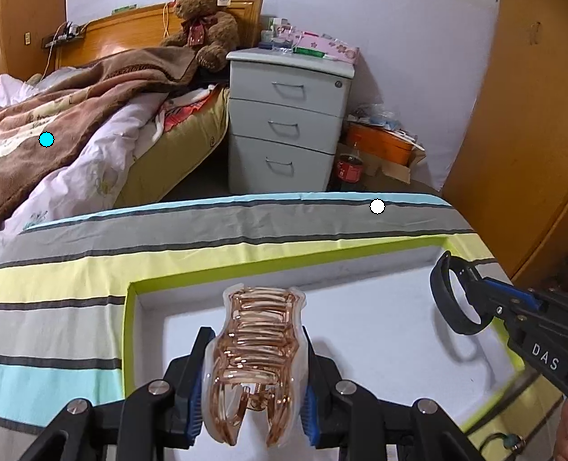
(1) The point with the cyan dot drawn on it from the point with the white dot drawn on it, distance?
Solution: 778 mm.
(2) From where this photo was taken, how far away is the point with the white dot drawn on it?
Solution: 313 mm.
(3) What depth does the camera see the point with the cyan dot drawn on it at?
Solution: 501 mm.
